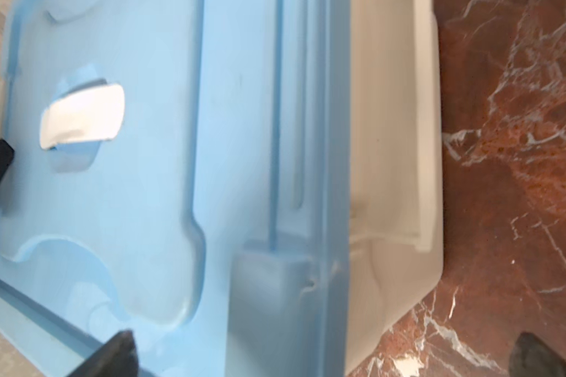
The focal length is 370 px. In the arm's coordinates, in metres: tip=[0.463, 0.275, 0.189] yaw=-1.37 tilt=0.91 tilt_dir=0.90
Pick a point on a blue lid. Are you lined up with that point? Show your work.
Blue lid: at (172, 231)
Going straight down, the gripper lands at: (313, 348)
Offset right in the picture ≈ -0.060 m
Offset up in the picture ≈ 0.026 m
Picture right, in the arm's axes = (cos(yaw), sin(yaw)) = (cos(-1.37), sin(-1.37)) = (0.199, -0.980)
Picture up, in the arm's axes = (-sin(yaw), cos(yaw)) = (0.980, 0.199)
Move = offset right × picture right + offset up × picture up = -0.060 × (0.199, -0.980) + 0.026 × (0.980, 0.199) = (0.014, 0.064) m
Target = tip + move = (0.463, 0.275) + (0.014, 0.064) = (0.477, 0.339) m
Length of the move = √(0.014² + 0.064²) = 0.066 m
Lined up (within 0.02 m)? 0.066 ≥ 0.02, so no
